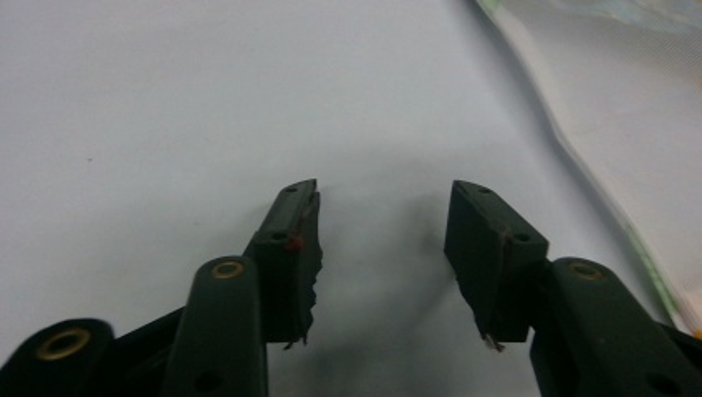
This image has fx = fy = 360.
Measured from the camera, the point at column 427, row 143 is 12.6 cm away.
The depth of the point at column 414, row 63 is 14.0 cm.
In this image, the depth of the point at column 502, row 90 is roughly 13.3 cm.
Looking at the point at column 184, row 205 and the point at column 305, row 374, the one further back is the point at column 184, row 205.
The actual distance between the point at column 502, row 90 and the point at column 116, row 139 is close to 14.4 cm.
